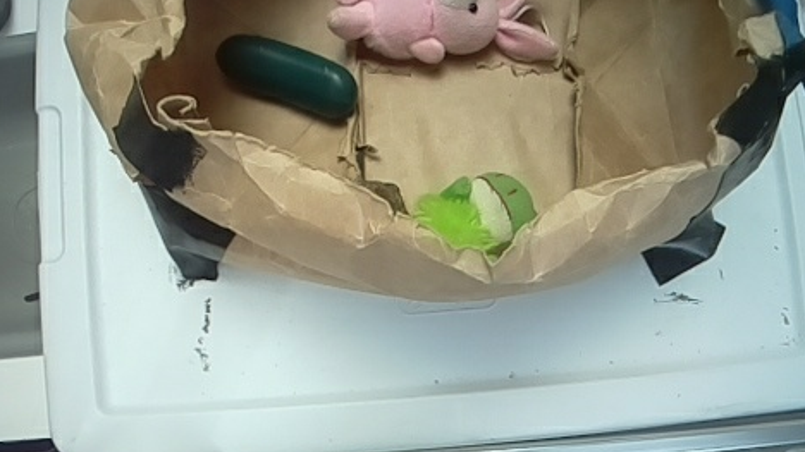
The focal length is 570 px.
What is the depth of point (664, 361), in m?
0.277
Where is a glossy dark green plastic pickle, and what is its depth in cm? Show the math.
Position in the image: (288, 78)
Edge pixels: (278, 103), (297, 46)
Size in the image = √((297 - 278)² + (103 - 46)²) = 60 px
Real size ≈ 2.8 cm
Depth = focal length · real size / size in the image = 570 · 2.8 / 60 = 26.6 cm
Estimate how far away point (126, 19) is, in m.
0.196
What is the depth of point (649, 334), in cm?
27.8
